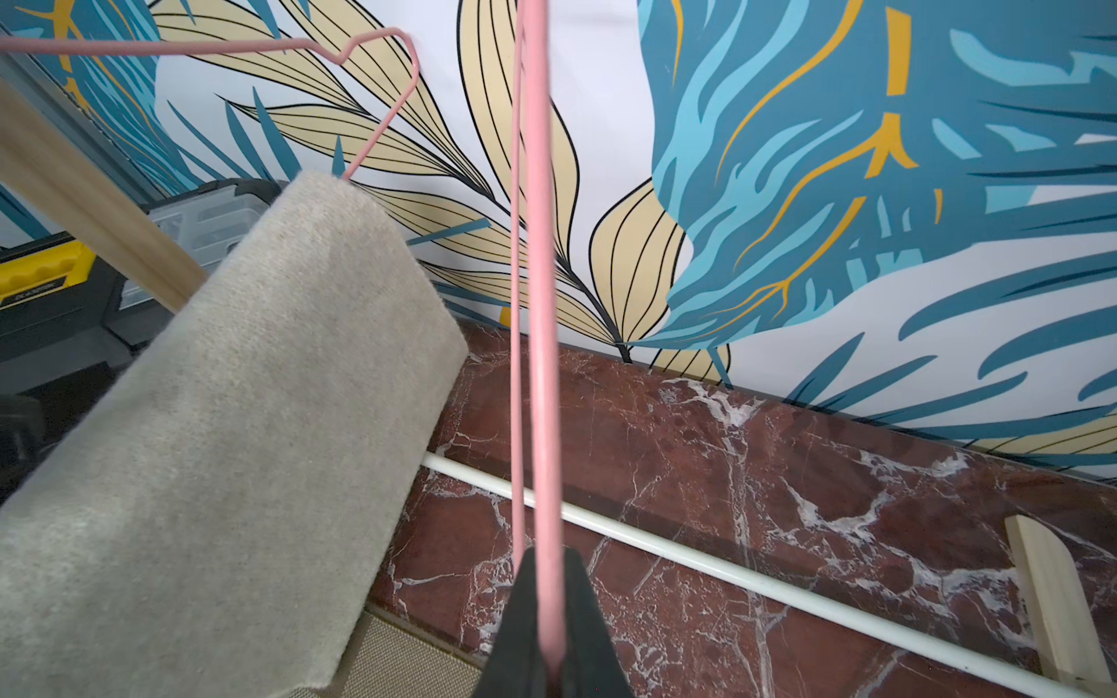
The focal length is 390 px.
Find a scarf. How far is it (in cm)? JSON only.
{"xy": [242, 422], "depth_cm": 20.7}
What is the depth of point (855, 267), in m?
0.288
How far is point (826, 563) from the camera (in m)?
0.318
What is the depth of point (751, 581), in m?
0.298
